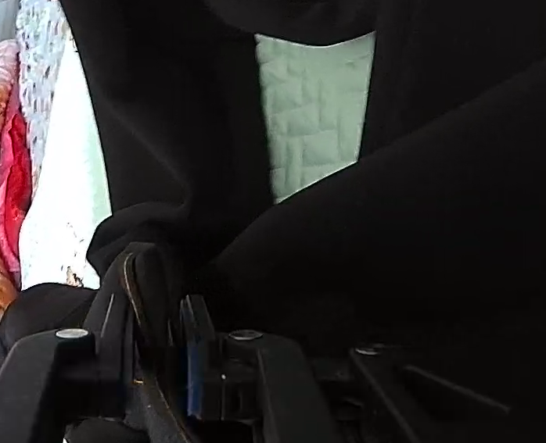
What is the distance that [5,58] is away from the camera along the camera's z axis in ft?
4.772

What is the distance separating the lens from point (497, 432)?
0.067 m

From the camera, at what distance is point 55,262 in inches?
31.95

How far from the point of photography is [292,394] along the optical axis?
79 millimetres

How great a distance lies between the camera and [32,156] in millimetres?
1171

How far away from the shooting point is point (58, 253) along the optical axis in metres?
0.783

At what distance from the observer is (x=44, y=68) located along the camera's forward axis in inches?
40.10

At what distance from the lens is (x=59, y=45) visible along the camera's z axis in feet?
2.967

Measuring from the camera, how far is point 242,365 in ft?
0.322
